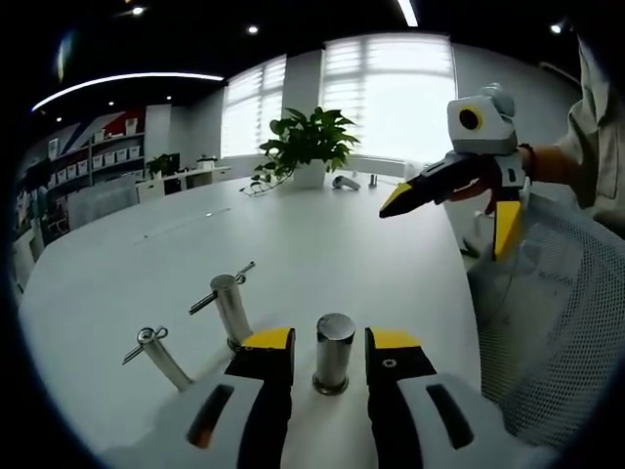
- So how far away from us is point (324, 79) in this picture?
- Roughly 220.5 centimeters
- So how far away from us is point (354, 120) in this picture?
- Roughly 223.9 centimeters
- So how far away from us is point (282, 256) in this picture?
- Roughly 29.8 centimeters
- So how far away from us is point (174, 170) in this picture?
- Roughly 263.0 centimeters
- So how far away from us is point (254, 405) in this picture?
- Roughly 4.8 centimeters
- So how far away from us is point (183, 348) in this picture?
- Roughly 12.9 centimeters
